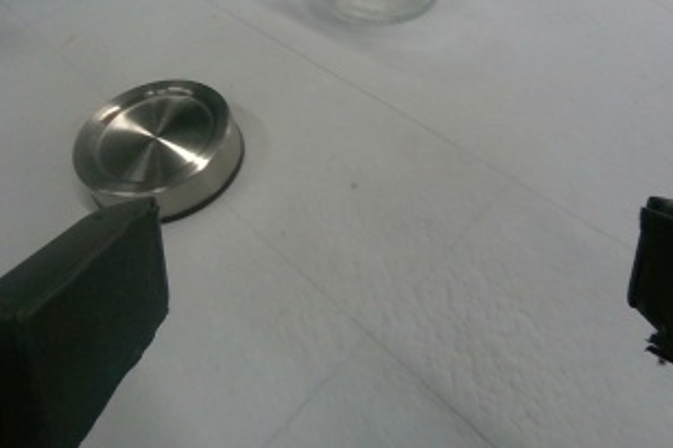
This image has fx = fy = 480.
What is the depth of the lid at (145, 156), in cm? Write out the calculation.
Actual size: about 6.7 cm
Endpoints: (88, 185), (231, 114)
Size in pixels = sqrt((231 - 88)^2 + (185 - 114)^2) = 160 px
Depth = focal length * actual size / size in pixels = 480 * 6.7 / 160 = 20.1 cm
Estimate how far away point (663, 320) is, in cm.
8.0
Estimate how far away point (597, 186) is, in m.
0.200
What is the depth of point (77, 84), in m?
0.268
